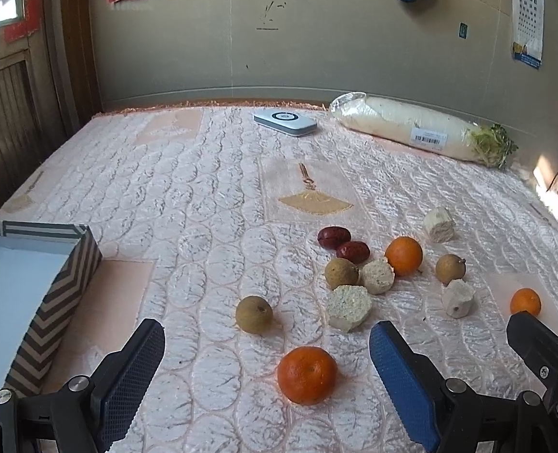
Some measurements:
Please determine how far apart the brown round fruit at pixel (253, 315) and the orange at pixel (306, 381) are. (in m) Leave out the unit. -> 0.054
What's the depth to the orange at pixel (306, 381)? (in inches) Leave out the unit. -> 5.4
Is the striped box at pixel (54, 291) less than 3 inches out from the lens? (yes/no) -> no
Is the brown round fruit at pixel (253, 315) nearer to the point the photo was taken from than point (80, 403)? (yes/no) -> no
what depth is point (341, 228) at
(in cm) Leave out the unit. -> 24.8
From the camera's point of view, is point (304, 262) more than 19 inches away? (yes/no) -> no
